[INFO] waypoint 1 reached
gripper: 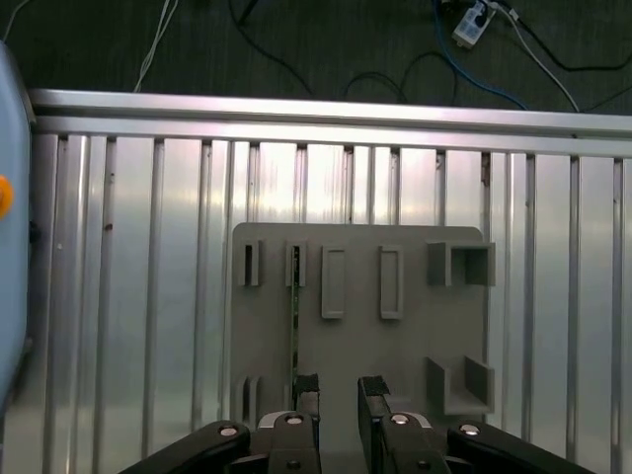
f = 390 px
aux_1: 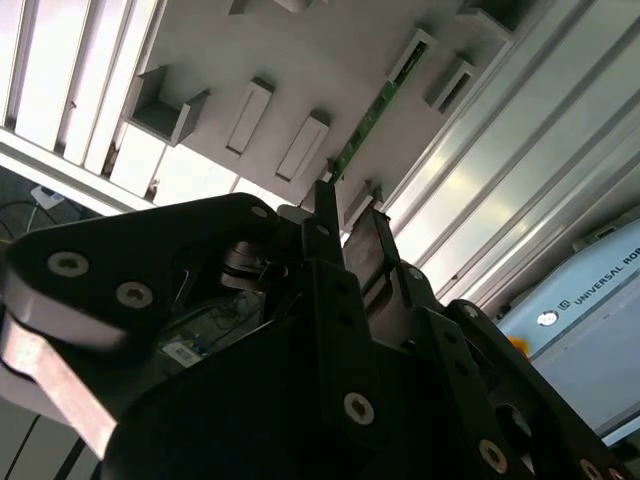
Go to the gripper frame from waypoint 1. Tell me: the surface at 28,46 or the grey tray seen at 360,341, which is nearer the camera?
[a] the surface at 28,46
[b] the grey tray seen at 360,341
[b] the grey tray seen at 360,341
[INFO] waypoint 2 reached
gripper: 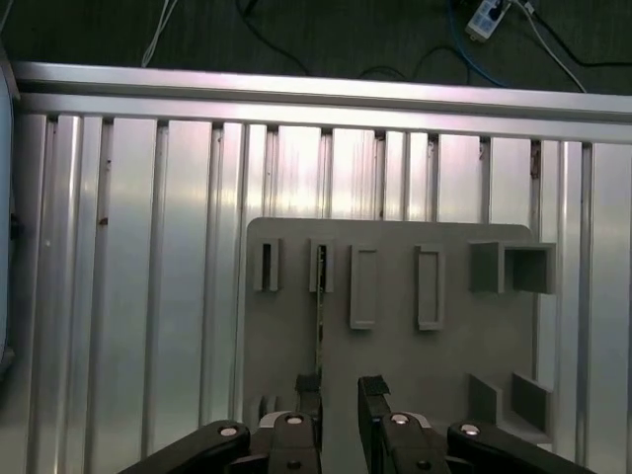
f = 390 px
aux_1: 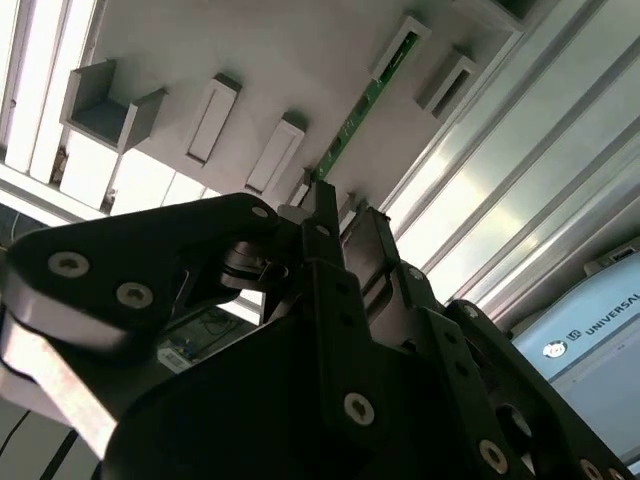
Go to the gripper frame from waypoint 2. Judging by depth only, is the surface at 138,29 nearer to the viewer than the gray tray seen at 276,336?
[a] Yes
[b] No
[b] No
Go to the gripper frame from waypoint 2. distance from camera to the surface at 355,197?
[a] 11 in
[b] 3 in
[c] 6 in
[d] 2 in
[a] 11 in
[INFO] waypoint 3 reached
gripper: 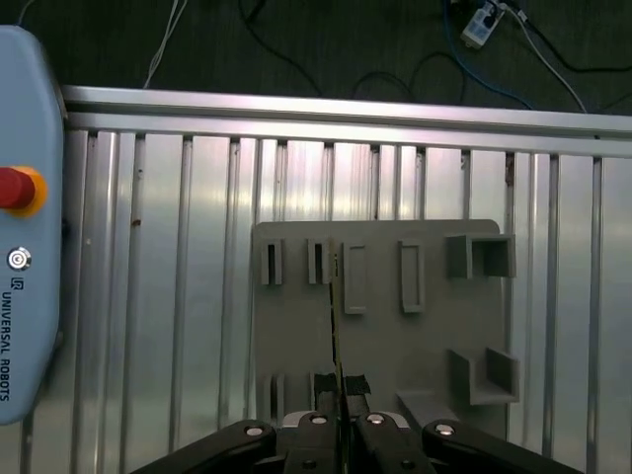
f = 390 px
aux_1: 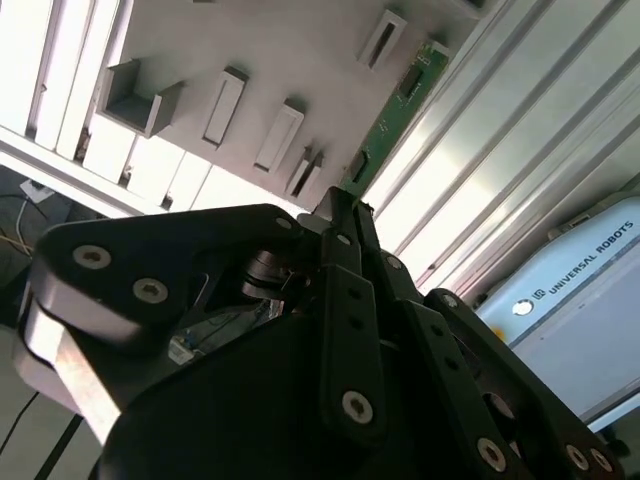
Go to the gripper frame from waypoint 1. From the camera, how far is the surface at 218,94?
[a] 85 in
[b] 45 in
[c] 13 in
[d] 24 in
[b] 45 in
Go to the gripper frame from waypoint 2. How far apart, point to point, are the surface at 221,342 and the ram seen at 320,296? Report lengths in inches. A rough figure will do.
3 in.
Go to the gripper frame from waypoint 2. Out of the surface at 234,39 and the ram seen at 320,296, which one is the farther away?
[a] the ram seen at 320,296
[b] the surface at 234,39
[b] the surface at 234,39
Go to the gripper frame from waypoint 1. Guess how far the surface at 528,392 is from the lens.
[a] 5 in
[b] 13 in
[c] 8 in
[b] 13 in
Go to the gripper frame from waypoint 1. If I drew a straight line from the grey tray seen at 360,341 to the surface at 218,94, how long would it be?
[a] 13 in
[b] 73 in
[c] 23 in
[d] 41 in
[d] 41 in
